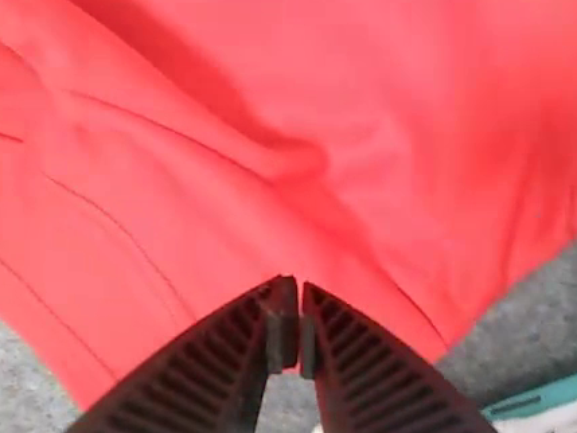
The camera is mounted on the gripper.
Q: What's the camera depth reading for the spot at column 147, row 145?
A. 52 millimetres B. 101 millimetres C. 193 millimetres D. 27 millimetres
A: C. 193 millimetres
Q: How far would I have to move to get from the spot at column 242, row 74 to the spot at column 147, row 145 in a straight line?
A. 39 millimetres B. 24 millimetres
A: A. 39 millimetres
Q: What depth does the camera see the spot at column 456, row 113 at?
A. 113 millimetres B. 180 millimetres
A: B. 180 millimetres
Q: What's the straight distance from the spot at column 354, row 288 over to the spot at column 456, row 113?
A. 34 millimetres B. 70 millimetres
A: B. 70 millimetres
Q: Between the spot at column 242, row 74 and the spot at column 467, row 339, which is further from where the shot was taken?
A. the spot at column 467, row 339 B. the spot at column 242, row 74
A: A. the spot at column 467, row 339
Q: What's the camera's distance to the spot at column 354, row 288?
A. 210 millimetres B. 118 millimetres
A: A. 210 millimetres
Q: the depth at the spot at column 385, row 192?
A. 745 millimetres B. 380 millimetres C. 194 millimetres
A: C. 194 millimetres
